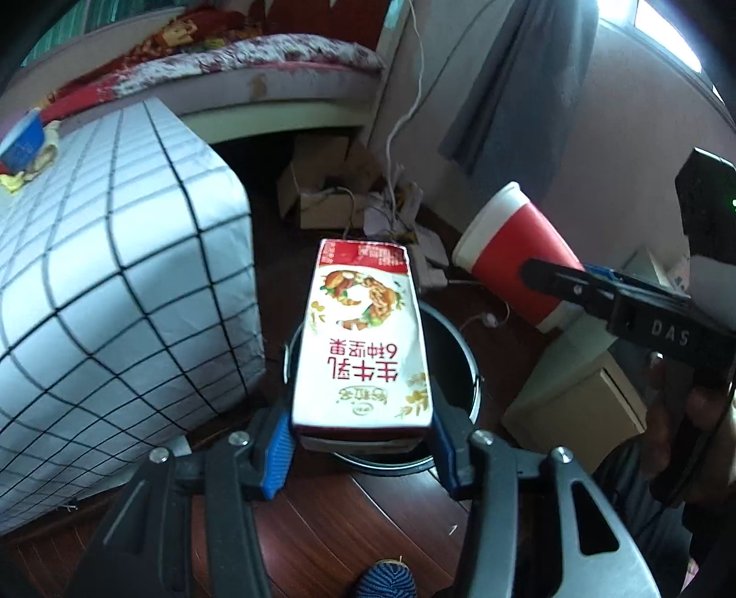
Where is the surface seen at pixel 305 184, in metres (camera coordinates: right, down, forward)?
(-0.190, -0.448, 0.894)

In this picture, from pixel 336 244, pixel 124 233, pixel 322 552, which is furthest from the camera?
pixel 322 552

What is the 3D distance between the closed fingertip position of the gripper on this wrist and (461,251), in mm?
103

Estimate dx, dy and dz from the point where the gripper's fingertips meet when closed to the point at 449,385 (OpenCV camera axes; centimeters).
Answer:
(12.8, 6.7, 24.8)

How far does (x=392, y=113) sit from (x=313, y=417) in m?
1.01

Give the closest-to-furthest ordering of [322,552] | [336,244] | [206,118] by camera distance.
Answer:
[336,244]
[322,552]
[206,118]

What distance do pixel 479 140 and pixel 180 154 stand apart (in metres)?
0.61

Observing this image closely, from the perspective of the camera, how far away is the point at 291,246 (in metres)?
0.75

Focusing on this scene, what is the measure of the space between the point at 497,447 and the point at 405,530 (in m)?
0.48

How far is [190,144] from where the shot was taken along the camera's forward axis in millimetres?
161

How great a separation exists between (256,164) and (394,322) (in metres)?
1.08

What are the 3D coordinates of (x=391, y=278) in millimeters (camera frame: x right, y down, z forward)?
(16, -18, 141)

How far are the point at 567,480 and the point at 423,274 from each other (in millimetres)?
689

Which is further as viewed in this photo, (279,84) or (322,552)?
(279,84)

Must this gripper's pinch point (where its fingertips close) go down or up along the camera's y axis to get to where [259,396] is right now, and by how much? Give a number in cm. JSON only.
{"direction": "down", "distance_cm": 9.5}

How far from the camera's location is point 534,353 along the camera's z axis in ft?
2.33

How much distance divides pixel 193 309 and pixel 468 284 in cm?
79.1

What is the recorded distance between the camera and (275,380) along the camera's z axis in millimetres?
492

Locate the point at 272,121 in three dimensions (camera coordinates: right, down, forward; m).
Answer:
(-0.242, -0.531, 0.618)

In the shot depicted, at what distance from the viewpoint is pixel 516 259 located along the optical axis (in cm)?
14.3

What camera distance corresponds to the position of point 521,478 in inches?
2.39

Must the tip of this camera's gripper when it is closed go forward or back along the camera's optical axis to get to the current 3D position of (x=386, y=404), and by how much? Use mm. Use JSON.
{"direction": "back", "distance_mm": 36}

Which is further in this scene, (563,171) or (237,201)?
(563,171)

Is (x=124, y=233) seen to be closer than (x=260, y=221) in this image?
Yes

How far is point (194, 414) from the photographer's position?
250 mm

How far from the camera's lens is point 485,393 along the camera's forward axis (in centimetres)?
59.9

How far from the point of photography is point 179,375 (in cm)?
18.6
